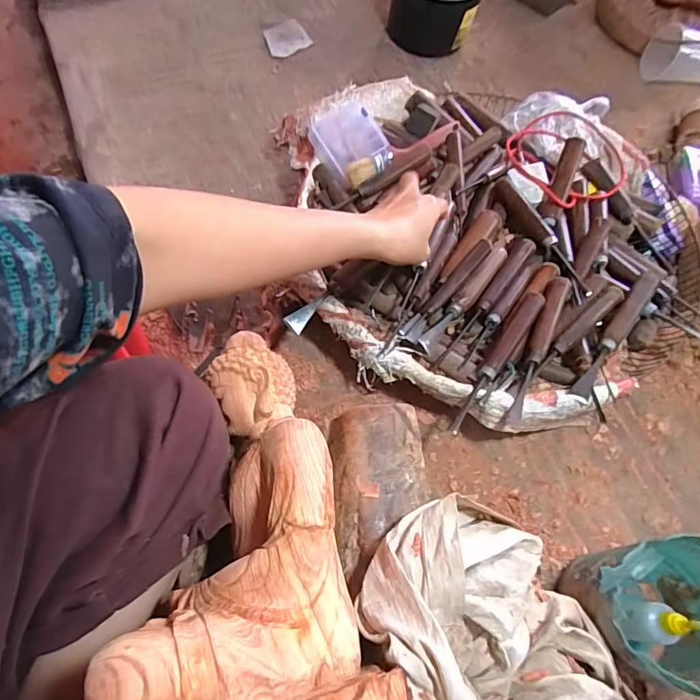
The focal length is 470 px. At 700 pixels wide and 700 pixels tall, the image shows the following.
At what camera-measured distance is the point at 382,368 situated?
1.645ft

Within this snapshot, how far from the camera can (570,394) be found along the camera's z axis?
1.621 ft

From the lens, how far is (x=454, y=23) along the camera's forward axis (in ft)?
2.788

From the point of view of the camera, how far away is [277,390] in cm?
38.1

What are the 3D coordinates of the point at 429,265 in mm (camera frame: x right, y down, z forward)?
(86, -91, 547)

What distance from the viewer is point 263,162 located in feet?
2.368

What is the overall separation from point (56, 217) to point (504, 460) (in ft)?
1.532

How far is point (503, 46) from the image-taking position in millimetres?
938

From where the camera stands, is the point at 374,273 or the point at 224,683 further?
the point at 374,273

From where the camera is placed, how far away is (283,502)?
0.937 ft

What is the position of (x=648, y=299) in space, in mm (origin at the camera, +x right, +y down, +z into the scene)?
(330, -52, 561)

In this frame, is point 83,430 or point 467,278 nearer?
point 83,430

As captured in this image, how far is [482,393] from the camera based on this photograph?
48.6 centimetres

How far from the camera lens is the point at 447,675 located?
27.7 centimetres

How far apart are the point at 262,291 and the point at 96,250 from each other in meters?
0.359

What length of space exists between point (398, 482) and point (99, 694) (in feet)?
0.848

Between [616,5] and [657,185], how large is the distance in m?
0.497

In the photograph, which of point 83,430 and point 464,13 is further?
point 464,13

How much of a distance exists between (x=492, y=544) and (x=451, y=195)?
0.401m

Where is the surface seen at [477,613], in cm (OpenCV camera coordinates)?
(9.2, 19.3, 33.6)

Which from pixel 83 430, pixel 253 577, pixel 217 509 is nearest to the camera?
pixel 253 577

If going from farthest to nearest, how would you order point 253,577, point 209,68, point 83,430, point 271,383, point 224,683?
point 209,68, point 271,383, point 83,430, point 253,577, point 224,683

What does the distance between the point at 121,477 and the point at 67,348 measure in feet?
0.310
